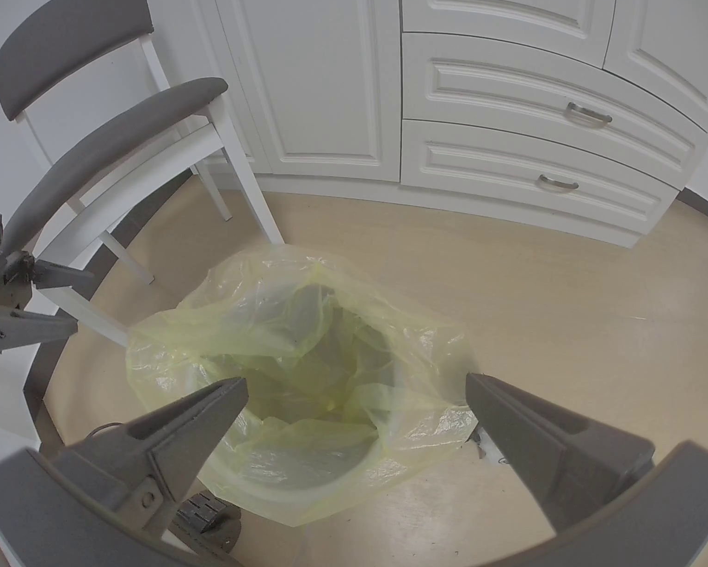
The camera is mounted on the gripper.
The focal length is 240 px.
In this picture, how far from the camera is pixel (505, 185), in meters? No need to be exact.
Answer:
0.50 m
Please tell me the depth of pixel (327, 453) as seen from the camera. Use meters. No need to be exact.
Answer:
0.19 m
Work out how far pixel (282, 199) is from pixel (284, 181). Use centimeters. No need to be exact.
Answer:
6 cm
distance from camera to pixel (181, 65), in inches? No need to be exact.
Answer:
16 in
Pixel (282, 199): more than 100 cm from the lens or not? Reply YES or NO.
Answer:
NO
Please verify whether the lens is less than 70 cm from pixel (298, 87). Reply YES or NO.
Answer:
YES
